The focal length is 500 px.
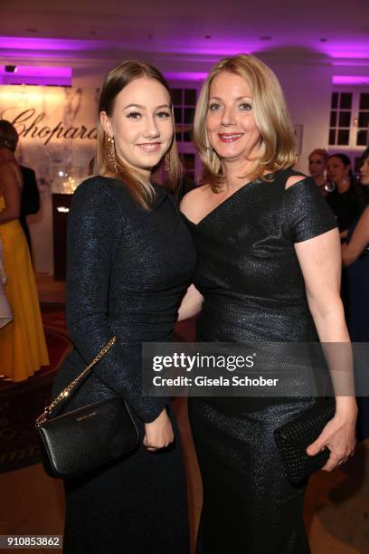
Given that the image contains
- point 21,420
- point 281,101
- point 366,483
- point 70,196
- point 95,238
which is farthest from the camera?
point 70,196

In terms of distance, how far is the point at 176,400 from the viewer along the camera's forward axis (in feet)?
12.5

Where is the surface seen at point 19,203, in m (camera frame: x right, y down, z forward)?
(-1.31, -0.58, 3.96)

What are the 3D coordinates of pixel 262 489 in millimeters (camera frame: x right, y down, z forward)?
(234, 635, 1497)

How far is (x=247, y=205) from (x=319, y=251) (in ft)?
0.89

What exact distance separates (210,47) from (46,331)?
553 centimetres

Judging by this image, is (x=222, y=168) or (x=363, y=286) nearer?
(x=222, y=168)

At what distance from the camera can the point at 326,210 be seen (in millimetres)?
1424

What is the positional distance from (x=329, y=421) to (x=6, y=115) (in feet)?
26.8

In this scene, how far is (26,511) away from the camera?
246 cm

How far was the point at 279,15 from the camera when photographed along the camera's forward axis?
21.2 feet

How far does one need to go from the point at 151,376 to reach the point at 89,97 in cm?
766

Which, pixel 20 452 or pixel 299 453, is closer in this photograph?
pixel 299 453

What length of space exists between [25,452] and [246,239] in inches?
88.9

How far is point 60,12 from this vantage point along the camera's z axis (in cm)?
652

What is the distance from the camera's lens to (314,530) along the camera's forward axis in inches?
93.1

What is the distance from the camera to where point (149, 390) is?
139cm

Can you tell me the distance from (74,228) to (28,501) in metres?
1.85

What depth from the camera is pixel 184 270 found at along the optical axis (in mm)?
1510

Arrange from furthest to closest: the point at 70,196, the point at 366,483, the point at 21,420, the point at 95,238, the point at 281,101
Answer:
the point at 70,196 → the point at 21,420 → the point at 366,483 → the point at 281,101 → the point at 95,238

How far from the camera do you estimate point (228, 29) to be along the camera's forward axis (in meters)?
7.16

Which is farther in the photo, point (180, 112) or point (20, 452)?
point (180, 112)

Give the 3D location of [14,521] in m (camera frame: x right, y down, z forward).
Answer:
(-0.81, 1.16, 2.37)
